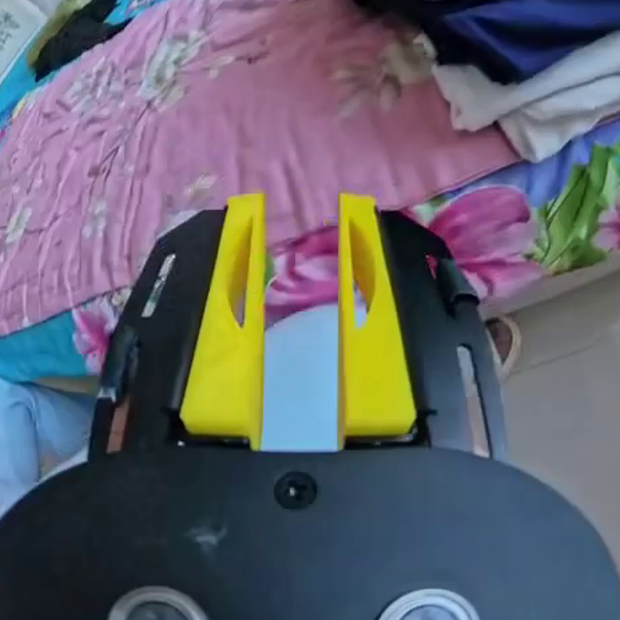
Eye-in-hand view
delta depth the surface at (207,115) vs the surface at (515,243)? No need to be exact.
Answer:
In this image, the surface at (207,115) is behind the surface at (515,243) by roughly 12 cm.
between the surface at (116,287) and the surface at (584,42) which is further from camera
Answer:
Between the surface at (116,287) and the surface at (584,42), the more distant from the lens is the surface at (116,287).
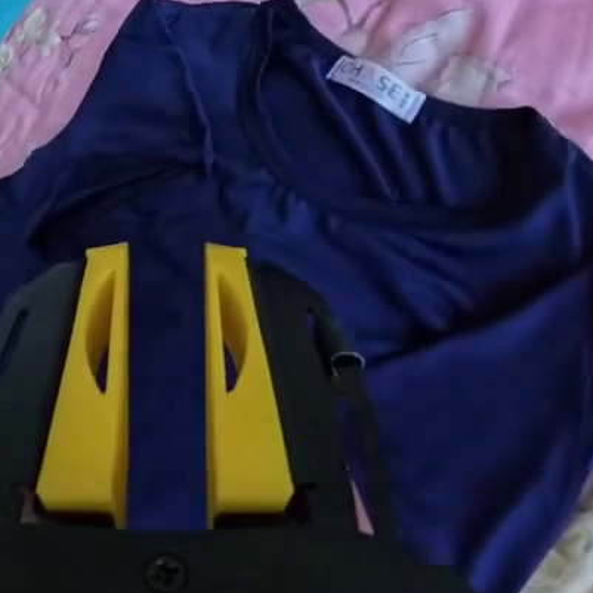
delta depth the surface at (40,104) vs the surface at (42,218)? No need to be exact.
Answer:
In this image, the surface at (40,104) is behind the surface at (42,218) by roughly 6 cm.
between the surface at (237,144) and the surface at (9,466) which is further from camera
Answer:
Between the surface at (237,144) and the surface at (9,466), the more distant from the lens is the surface at (237,144).
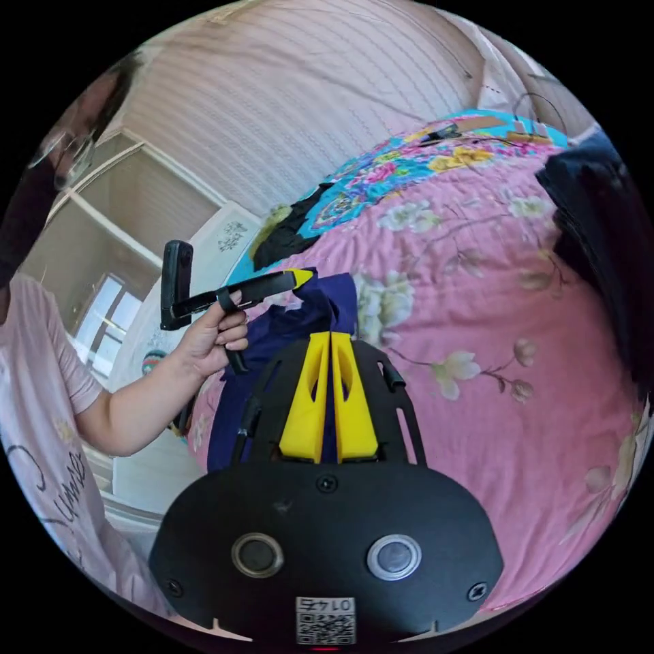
delta depth the surface at (394,254) vs the surface at (249,284)? No need to be exact.
Answer:
In this image, the surface at (394,254) is behind the surface at (249,284) by roughly 12 cm.
between the surface at (263,317) and the surface at (426,227) which is further from camera
Answer:
Between the surface at (263,317) and the surface at (426,227), the more distant from the lens is the surface at (263,317).
